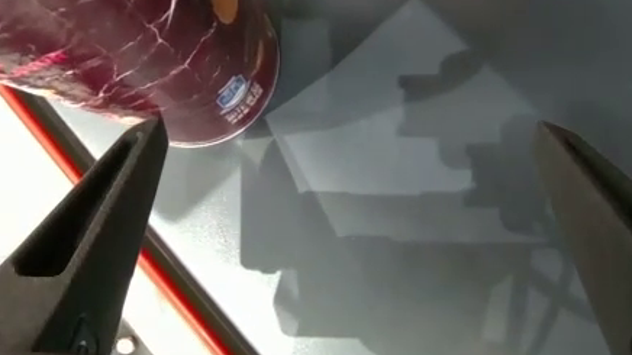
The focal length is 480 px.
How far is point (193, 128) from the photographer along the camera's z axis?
0.16 m

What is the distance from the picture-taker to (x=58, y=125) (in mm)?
198

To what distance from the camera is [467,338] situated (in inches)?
7.19

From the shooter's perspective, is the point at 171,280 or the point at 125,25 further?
the point at 171,280

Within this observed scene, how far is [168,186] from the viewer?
0.630 feet

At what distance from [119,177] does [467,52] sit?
0.504 ft

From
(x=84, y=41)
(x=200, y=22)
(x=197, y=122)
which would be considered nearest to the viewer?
(x=84, y=41)

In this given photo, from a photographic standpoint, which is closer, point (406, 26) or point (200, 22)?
point (200, 22)

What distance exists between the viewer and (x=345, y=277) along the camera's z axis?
0.19m

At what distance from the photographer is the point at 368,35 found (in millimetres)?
197

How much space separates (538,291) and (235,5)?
153mm

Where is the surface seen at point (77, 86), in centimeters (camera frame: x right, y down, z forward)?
(-5.0, -1.9, 9.7)

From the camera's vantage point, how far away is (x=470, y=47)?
195 millimetres

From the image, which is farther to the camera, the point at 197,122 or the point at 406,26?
the point at 406,26

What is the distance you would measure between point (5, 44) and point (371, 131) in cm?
14.0

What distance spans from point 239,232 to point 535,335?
0.396 ft

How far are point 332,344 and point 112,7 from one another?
146 millimetres

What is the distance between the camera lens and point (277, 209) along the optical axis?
0.623ft

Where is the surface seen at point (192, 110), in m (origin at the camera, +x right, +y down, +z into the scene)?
(-0.037, -0.020, 0.141)

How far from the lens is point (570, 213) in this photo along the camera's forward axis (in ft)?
0.34

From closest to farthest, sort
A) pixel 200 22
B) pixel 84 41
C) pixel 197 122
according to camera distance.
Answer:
1. pixel 84 41
2. pixel 200 22
3. pixel 197 122

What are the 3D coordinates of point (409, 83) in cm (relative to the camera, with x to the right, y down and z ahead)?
(3.9, -3.9, 19.4)

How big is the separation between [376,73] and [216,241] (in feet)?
0.31
